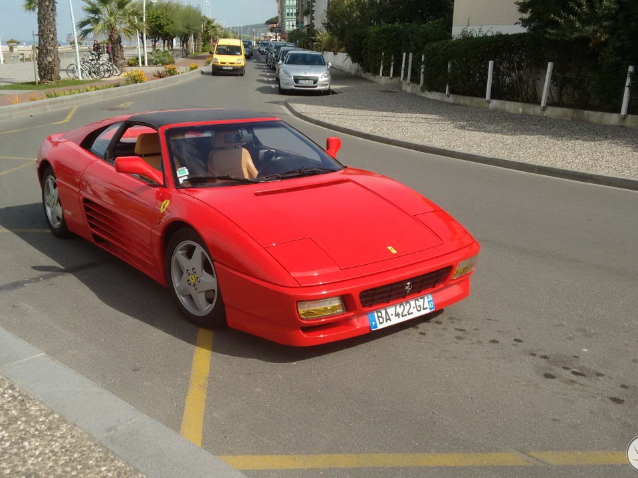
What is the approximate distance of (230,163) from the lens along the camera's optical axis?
499 cm

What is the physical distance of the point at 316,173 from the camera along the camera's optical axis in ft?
16.9

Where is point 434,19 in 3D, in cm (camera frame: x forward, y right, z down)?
(3693, 638, -1210)

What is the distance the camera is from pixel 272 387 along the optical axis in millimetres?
3752

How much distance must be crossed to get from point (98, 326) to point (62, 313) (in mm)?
407

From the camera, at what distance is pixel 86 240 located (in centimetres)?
660

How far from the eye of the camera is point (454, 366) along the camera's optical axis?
402 cm

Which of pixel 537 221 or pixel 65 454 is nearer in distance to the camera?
pixel 65 454

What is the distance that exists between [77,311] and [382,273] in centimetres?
230

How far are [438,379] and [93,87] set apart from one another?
74.4ft

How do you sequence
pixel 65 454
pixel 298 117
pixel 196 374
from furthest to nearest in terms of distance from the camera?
pixel 298 117 → pixel 196 374 → pixel 65 454

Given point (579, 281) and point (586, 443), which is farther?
point (579, 281)

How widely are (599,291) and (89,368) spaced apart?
12.8 feet

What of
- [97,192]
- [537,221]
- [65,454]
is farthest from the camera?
[537,221]

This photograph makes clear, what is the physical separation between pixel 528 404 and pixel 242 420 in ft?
5.00

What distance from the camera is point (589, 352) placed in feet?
14.0

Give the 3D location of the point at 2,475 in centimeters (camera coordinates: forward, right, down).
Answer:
(277, -133, 100)

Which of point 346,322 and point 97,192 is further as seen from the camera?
point 97,192

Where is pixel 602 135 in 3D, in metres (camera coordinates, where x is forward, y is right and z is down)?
(14.49, 6.08, -2.23)

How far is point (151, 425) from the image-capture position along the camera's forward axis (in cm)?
316

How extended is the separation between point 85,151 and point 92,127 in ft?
1.06

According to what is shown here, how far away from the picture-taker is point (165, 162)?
4.85 meters

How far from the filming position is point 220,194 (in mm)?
4533
